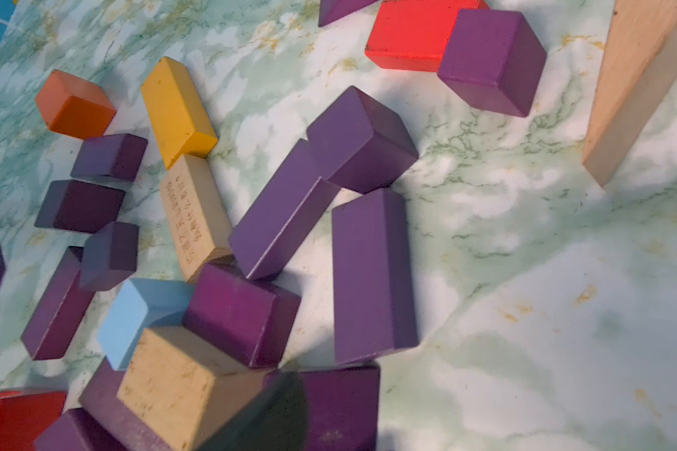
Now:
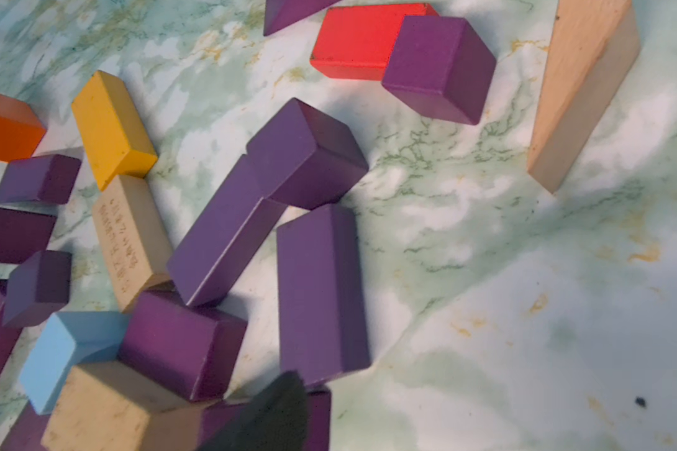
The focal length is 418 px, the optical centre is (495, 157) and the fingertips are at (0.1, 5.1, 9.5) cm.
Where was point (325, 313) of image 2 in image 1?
[377, 292]
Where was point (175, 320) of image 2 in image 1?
[235, 291]
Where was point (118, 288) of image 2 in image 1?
[183, 259]
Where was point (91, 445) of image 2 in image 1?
[162, 401]
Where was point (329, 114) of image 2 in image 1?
[382, 103]
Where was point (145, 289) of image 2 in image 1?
[208, 262]
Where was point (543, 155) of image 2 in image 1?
[597, 148]
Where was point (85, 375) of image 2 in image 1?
[156, 337]
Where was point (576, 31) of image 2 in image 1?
[634, 26]
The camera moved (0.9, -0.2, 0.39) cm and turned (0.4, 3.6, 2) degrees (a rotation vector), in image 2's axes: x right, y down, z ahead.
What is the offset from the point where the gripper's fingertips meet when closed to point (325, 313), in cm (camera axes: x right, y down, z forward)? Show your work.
In image 1: (377, 292)
Lens distortion: small
With the camera's turn undone = (377, 292) rotated by (-0.4, -3.6, -2) degrees = (353, 303)
Shift in x = 353 - 325 = 28 px
Pixels from centre = 353 - 495 = -142 px
Depth = (focal length × move right - pixels from centre × move ahead) / shift = (418 × 0.9 - (-142) × 0.39) / 28 = (376.2 - (-55.38)) / 28 = 431.58 / 28 = 15.4 cm
Right of the camera ≈ -6.3 cm
Down from the camera ≈ 5.4 cm
Offset = (right, down, depth) - fingertips = (-6.3, 5.4, 15.4) - (0.1, 5.1, 9.5) = (-6.4, 0.3, 5.9) cm
Would the fingertips close on that exact spot? no
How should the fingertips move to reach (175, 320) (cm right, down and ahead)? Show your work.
In image 1: (235, 291)
Lens distortion: small
With the camera's turn undone = (235, 291) rotated by (-0.4, -3.6, -2) degrees = (202, 310)
Shift in x = 202 - 175 = 27 px
Pixels from centre = 202 - 495 = -293 px
Depth = (focal length × move right - pixels from centre × move ahead) / shift = (418 × 0.9 - (-293) × 0.39) / 27 = (376.2 - (-114.27)) / 27 = 490.47 / 27 = 18.2 cm
Right of the camera ≈ -14.1 cm
Down from the camera ≈ 6.6 cm
Offset = (right, down, depth) - fingertips = (-14.1, 6.6, 18.2) - (0.1, 5.1, 9.5) = (-14.2, 1.5, 8.7) cm
Would the fingertips close on that exact spot? no
